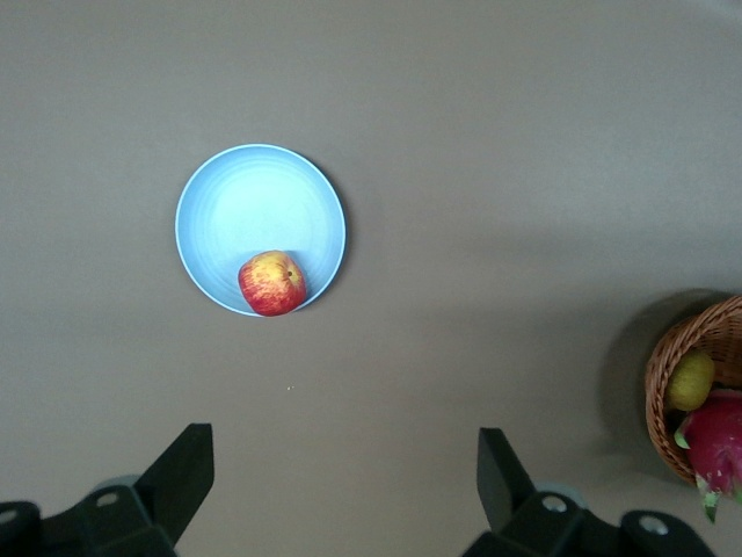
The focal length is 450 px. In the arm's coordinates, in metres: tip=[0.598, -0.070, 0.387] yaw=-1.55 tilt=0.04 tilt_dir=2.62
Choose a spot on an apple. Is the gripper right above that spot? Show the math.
Apple: at (271, 281)
Going straight down, the gripper lands at: (373, 293)
Error right in the picture ≈ -0.107 m
Error up in the picture ≈ 0.027 m
Picture right, in the arm's axes = (cos(yaw), sin(yaw)) = (cos(-1.55), sin(-1.55)) = (0.021, -1.000)
Picture up, in the arm's axes = (-sin(yaw), cos(yaw)) = (1.000, 0.021)
Move = error right · picture right + error up · picture up = -0.107 · (0.021, -1.000) + 0.027 · (1.000, 0.021) = (0.025, 0.108) m
New position = tip + move = (0.598, -0.070) + (0.025, 0.108) = (0.623, 0.038) m
Distance to move = √(0.025² + 0.108²) = 0.111 m
Lined up (within 0.02 m)? 0.111 ≥ 0.02, so no
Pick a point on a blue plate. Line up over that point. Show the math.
Blue plate: at (253, 200)
Going straight down, the gripper lands at: (373, 293)
Error right in the picture ≈ -0.141 m
Error up in the picture ≈ 0.117 m
Picture right, in the arm's axes = (cos(yaw), sin(yaw)) = (cos(-1.55), sin(-1.55)) = (0.021, -1.000)
Picture up, in the arm's axes = (-sin(yaw), cos(yaw)) = (1.000, 0.021)
Move = error right · picture right + error up · picture up = -0.141 · (0.021, -1.000) + 0.117 · (1.000, 0.021) = (0.114, 0.143) m
New position = tip + move = (0.598, -0.070) + (0.114, 0.143) = (0.712, 0.073) m
Distance to move = √(0.114² + 0.143²) = 0.183 m
Lined up before moving (within 0.02 m)? 0.183 ≥ 0.02, so no
